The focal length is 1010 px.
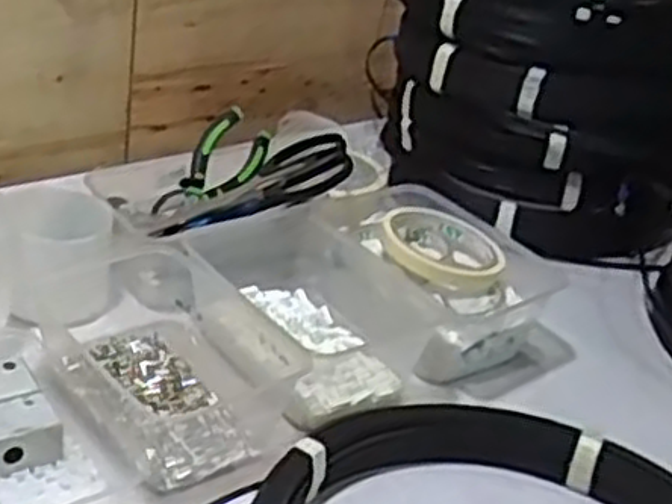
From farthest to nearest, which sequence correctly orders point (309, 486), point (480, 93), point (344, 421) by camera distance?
point (480, 93)
point (344, 421)
point (309, 486)

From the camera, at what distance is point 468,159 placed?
0.919 meters

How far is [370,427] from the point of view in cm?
66.7

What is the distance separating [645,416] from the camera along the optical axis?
2.402 feet

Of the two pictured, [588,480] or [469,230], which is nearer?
[588,480]

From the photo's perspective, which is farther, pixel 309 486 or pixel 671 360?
pixel 671 360

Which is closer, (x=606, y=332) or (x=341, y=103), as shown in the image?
(x=606, y=332)

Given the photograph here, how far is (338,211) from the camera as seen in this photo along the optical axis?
31.87 inches

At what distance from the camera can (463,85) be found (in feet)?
2.900

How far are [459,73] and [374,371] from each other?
30.5 centimetres

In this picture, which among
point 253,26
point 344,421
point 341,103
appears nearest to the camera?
point 344,421

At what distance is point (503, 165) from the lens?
0.905 m

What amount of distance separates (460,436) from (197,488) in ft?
0.577

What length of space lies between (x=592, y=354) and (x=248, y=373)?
0.899 feet

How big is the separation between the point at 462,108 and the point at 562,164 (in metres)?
0.097

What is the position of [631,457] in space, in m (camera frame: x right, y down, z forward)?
(0.173, 0.122, 0.622)

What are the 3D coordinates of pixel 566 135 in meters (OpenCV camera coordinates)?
(0.182, -0.093, 0.847)

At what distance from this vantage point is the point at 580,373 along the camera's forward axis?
0.774 meters

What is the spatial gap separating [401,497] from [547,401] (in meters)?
0.166

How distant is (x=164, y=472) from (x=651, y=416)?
35.0cm

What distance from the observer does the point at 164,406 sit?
0.637 m

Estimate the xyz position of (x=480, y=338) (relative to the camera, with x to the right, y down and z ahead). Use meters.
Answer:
(0.099, 0.061, 0.721)

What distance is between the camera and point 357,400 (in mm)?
668
